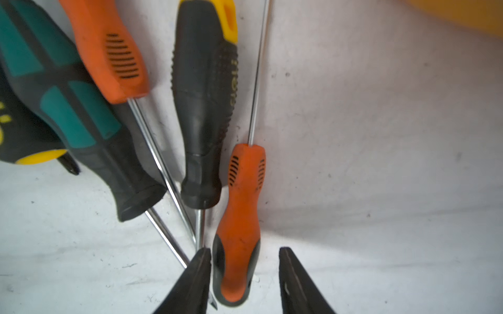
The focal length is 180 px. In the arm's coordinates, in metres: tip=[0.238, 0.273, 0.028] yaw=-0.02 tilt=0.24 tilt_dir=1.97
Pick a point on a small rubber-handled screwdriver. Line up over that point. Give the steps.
Small rubber-handled screwdriver: at (239, 231)
Where the gripper would land: (246, 257)
Offset right in the image ≈ -0.003 m
Offset up in the image ≈ 0.019 m
Image right, in the arm's axes = (cos(yaw), sin(yaw)) = (cos(-0.02), sin(-0.02)) = (1.000, -0.020)
Image up, in the arm's axes = (-sin(yaw), cos(yaw)) = (0.020, 1.000)
Move = offset right × image right + offset up × image up = -0.003 × (1.000, -0.020) + 0.019 × (0.020, 1.000) = (-0.003, 0.019) m
Goal = tip + move = (0.238, 0.273) + (-0.003, 0.019) = (0.235, 0.292) m
Distance to move = √((-0.003)² + 0.019²) = 0.019 m
Already lined up (within 0.02 m)? 0.019 < 0.02, so yes
